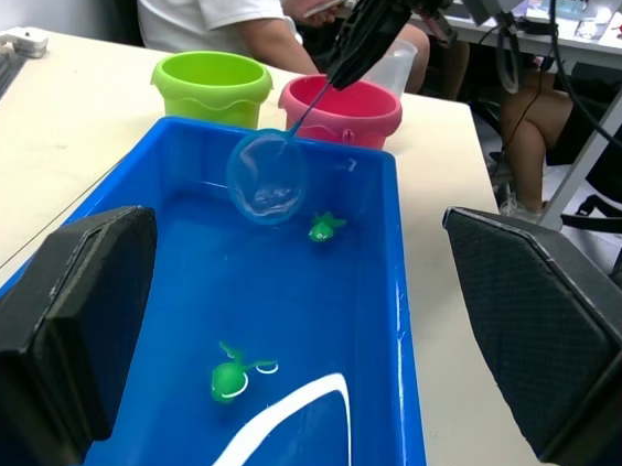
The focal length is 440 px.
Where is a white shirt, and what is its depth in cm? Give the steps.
Location: (186, 13)
Endpoints: (139, 16), (283, 16)
Size in the image = 283 - 139 = 144 px
True size ≈ 30.3 cm
Depth = focal length * true size / size in the image = 440 * 30.3 / 144 = 92.6 cm
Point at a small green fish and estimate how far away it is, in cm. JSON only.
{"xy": [321, 231], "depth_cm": 35.0}
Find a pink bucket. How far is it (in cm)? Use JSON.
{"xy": [363, 123], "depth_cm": 34.6}
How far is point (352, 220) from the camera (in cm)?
36.1
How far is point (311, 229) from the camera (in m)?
0.357
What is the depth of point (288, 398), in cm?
24.0
